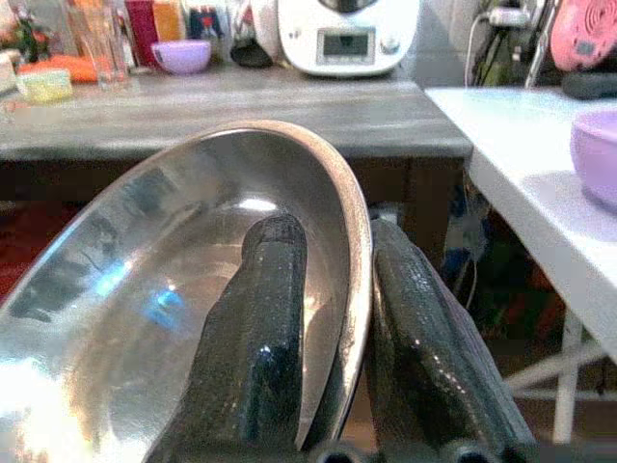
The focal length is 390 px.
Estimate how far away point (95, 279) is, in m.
0.180
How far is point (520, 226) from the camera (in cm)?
34.3
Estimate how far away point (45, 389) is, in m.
0.156
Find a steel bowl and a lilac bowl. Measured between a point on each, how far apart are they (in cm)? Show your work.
Steel bowl: at (94, 367), depth ≈ 16.5 cm
Lilac bowl: at (180, 57), depth ≈ 87.6 cm
Offset across the image ≈ 48.4 cm
Depth offset = 87.6 - 16.5 = 71.1 cm
Distance = √(offset across the image² + depth offset²) = √(48.4² + 71.1²) = 86.0 cm
